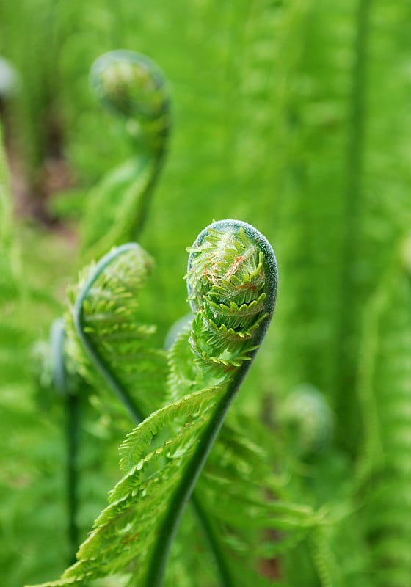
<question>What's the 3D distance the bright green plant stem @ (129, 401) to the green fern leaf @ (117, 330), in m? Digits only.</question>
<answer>0.03</answer>
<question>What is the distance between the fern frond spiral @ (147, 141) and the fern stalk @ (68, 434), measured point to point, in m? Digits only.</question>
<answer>0.14</answer>
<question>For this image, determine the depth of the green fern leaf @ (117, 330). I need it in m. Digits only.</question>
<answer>0.38</answer>
